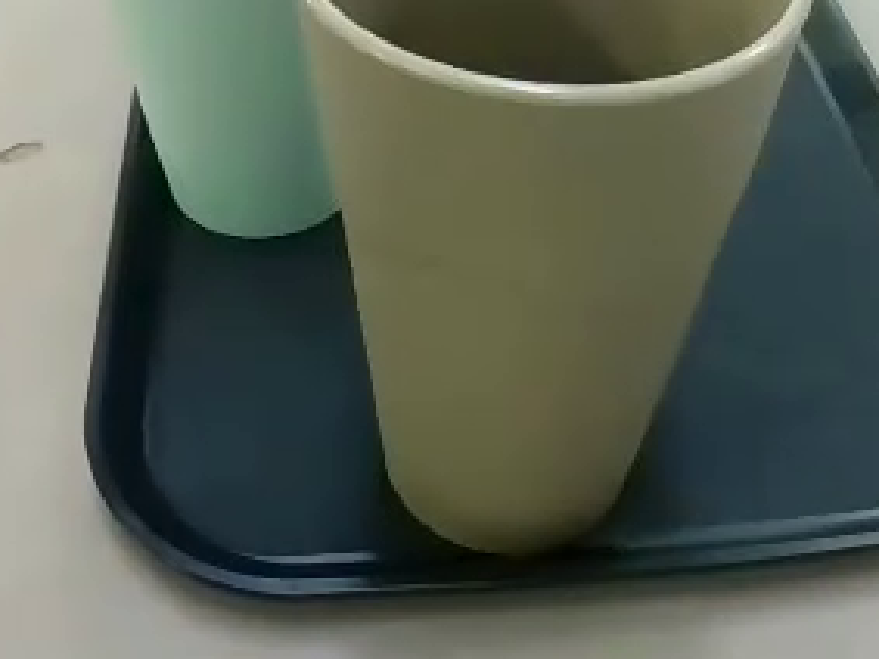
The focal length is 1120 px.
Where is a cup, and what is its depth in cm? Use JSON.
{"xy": [548, 4], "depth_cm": 22.2}
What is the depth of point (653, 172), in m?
0.159
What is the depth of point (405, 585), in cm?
26.2
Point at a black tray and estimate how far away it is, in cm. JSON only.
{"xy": [846, 362], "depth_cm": 30.0}
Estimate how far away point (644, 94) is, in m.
0.146
